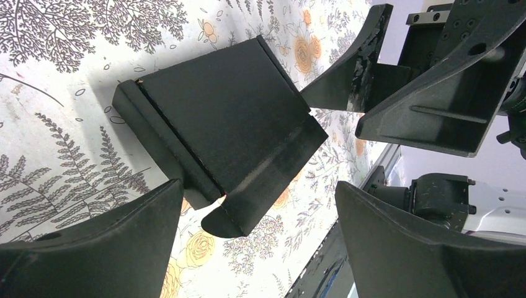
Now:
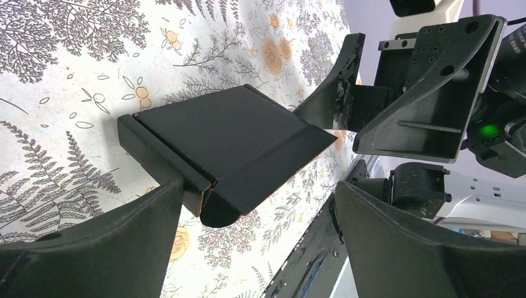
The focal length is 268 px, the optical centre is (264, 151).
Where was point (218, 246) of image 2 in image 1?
[242, 252]
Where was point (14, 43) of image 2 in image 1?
[53, 29]
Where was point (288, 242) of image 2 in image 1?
[307, 249]
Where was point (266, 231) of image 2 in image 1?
[288, 238]
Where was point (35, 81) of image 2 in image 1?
[72, 70]
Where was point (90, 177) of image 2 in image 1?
[121, 176]
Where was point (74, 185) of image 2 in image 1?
[106, 184]
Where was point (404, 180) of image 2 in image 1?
[424, 192]
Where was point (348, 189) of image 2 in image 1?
on the gripper
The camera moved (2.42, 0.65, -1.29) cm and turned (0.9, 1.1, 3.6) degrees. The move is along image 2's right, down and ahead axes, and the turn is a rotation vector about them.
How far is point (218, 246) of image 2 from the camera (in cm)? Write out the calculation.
In image 1: (242, 252)
Lens distortion: small
Corrected for the turn = (242, 252) rotated by (-0.9, -1.1, -3.6) degrees = (243, 258)
Parallax in x = 243 - 218 = 25 px
Pixels from centre = 243 - 264 = -21 px
Depth = (focal length * move right - pixels from centre * move ahead) / parallax = (268 * 2.42 - (-21) * (-1.29)) / 25 = (648.56 - 27.09) / 25 = 621.47 / 25 = 24.9 cm
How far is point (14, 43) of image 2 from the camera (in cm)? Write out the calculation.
In image 1: (53, 29)
Lens distortion: small
Corrected for the turn = (53, 29) rotated by (-0.9, -1.1, -3.6) degrees = (39, 46)
Parallax in x = 39 - 14 = 25 px
Pixels from centre = 39 - 264 = -225 px
Depth = (focal length * move right - pixels from centre * move ahead) / parallax = (268 * 2.42 - (-225) * (-1.29)) / 25 = (648.56 - 290.25) / 25 = 358.31 / 25 = 14.3 cm
